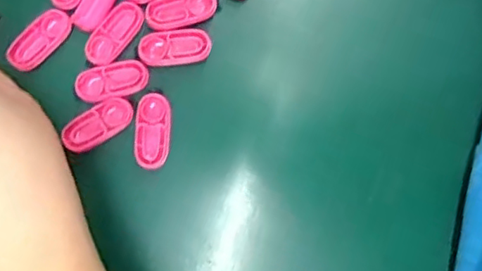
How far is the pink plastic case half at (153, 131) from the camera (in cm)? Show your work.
Opposite edges: (154, 92), (152, 170)
Real size ≈ 3.6 cm
Apparent size = sqrt((154 - 152)^2 + (170 - 92)^2) = 78 px
Focal length ≈ 560 px
Distance from the camera = focal length * real size / apparent size = 560 * 3.6 / 78 = 25.8 cm
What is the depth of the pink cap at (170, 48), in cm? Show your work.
Opposite edges: (137, 51), (212, 45)
Real size ≈ 3.6 cm
Apparent size = sqrt((212 - 137)^2 + (51 - 45)^2) = 75 px
Distance from the camera = focal length * real size / apparent size = 560 * 3.6 / 75 = 26.9 cm
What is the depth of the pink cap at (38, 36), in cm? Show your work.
Opposite edges: (66, 13), (13, 68)
Real size ≈ 3.7 cm
Apparent size = sqrt((66 - 13)^2 + (68 - 13)^2) = 76 px
Distance from the camera = focal length * real size / apparent size = 560 * 3.7 / 76 = 27.3 cm
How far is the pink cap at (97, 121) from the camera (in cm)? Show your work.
Opposite edges: (63, 144), (132, 104)
Real size ≈ 3.7 cm
Apparent size = sqrt((132 - 63)^2 + (144 - 104)^2) = 80 px
Distance from the camera = focal length * real size / apparent size = 560 * 3.7 / 80 = 25.9 cm
